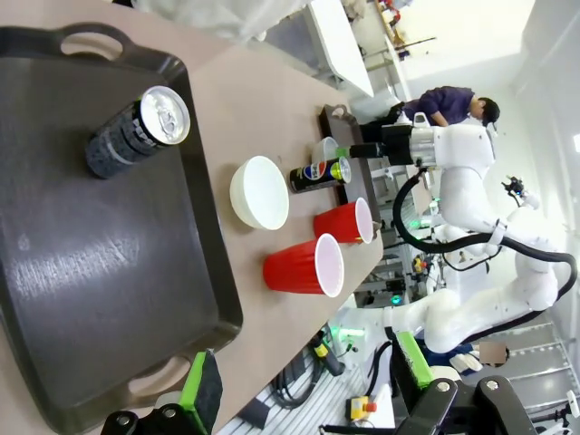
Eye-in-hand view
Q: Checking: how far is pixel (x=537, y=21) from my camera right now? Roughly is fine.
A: Roughly 98 inches.
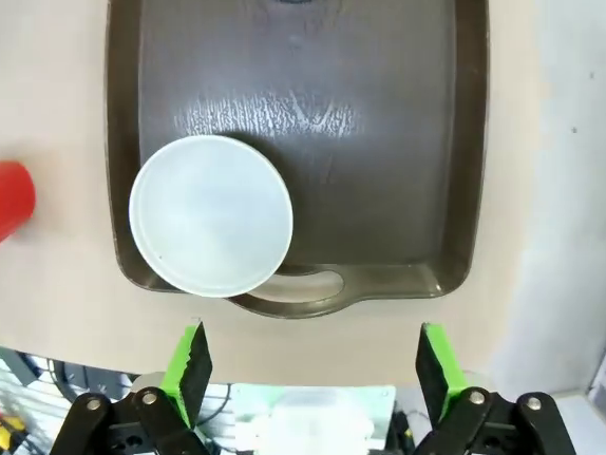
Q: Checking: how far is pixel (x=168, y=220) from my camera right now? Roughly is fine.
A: Roughly 11 inches.
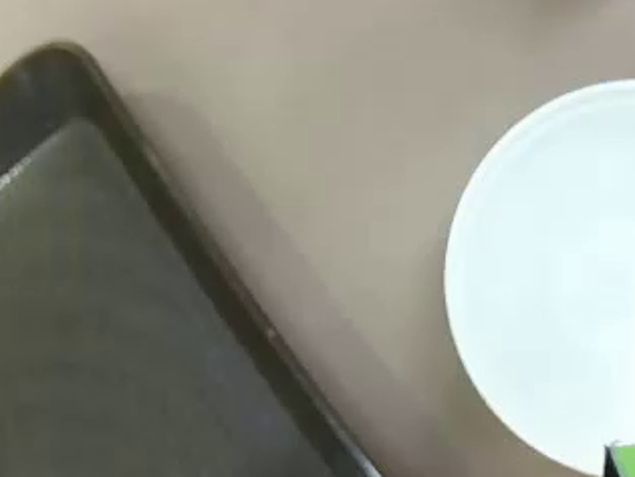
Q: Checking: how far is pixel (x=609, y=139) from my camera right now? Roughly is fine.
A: Roughly 8 inches.
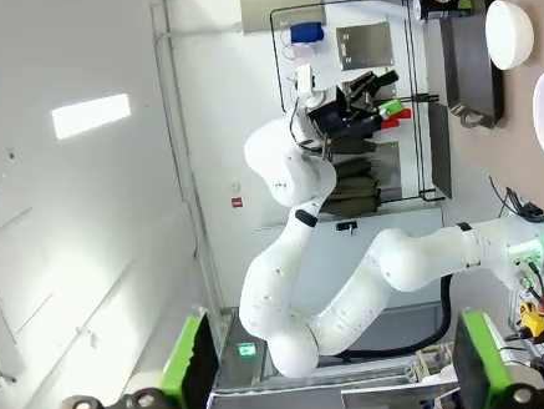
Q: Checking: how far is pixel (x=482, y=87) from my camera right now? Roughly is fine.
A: Roughly 33 inches.
